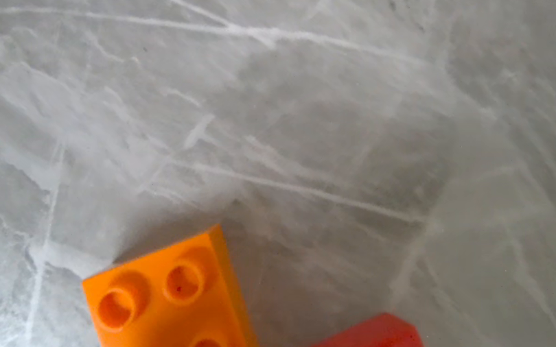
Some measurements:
| pixel (86, 22) distance to camera | 12.5 centimetres |
| straight-line distance pixel (86, 22) to pixel (254, 217) | 6.9 centimetres |
| pixel (254, 217) depth estimate | 12.5 centimetres |
| camera depth of pixel (259, 237) | 12.6 centimetres |
